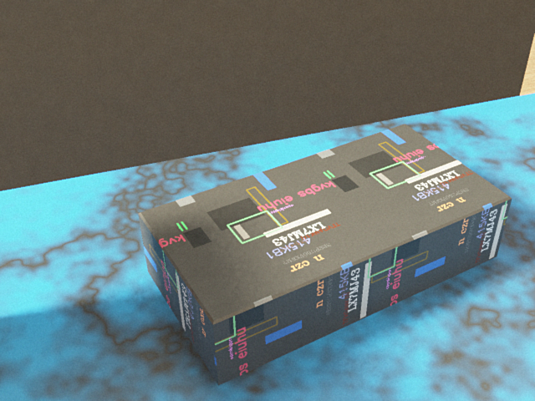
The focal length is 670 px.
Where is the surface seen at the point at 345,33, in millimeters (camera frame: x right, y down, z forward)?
(72, -153, 614)

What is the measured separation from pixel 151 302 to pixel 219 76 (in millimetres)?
365

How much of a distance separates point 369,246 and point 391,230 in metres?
0.013

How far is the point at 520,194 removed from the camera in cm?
32.2

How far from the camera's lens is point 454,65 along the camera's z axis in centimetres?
67.4

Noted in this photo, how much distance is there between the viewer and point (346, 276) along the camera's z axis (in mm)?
239

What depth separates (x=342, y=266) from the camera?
236 millimetres

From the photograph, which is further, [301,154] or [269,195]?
[301,154]

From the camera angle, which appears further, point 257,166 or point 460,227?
point 257,166

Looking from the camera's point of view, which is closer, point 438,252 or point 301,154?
point 438,252

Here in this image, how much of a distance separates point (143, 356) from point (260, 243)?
60 millimetres

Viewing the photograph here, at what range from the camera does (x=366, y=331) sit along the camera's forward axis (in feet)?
0.837

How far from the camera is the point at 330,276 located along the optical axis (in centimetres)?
23.4

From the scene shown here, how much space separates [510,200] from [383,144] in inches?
2.37

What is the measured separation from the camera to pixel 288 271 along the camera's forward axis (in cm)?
23.4

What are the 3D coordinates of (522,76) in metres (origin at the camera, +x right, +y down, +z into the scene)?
(0.270, -0.132, 0.711)

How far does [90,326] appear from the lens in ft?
0.850
